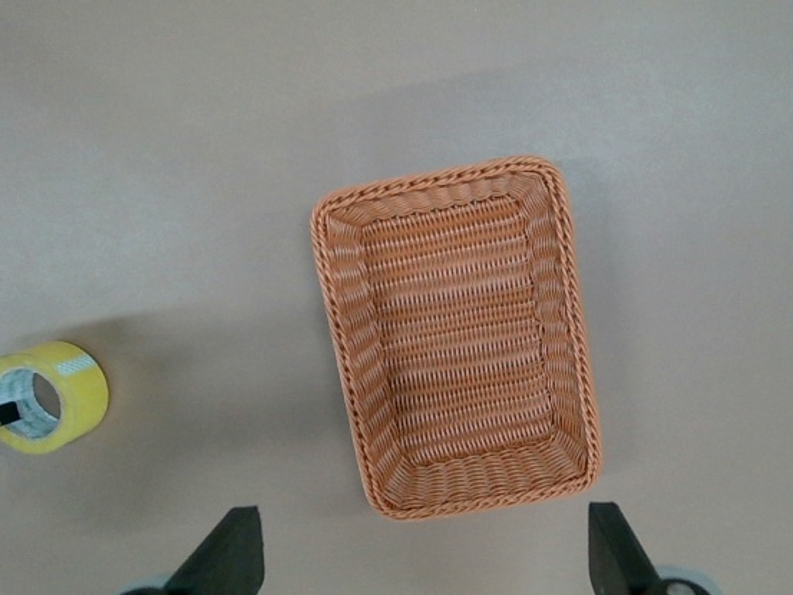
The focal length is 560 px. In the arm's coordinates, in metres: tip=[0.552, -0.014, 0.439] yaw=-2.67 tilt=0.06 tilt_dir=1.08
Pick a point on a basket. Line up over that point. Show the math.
Basket: pixel (450, 287)
Where the gripper would land: (466, 307)
Gap right in the picture ≈ -0.016 m
Gap up in the picture ≈ 0.022 m
Picture right, in the arm's axes = (cos(yaw), sin(yaw)) = (cos(-2.67), sin(-2.67)) = (-0.891, -0.454)
Picture up, in the arm's axes = (-sin(yaw), cos(yaw)) = (0.454, -0.891)
Move = gap right × picture right + gap up × picture up = -0.016 × (-0.891, -0.454) + 0.022 × (0.454, -0.891) = (0.024, -0.012) m
Goal = tip + move = (0.552, -0.014) + (0.024, -0.012) = (0.576, -0.026) m
Distance to move = √(0.024² + (-0.012)²) = 0.027 m
Lined up to begin with (within 0.02 m)? 0.027 ≥ 0.02, so no
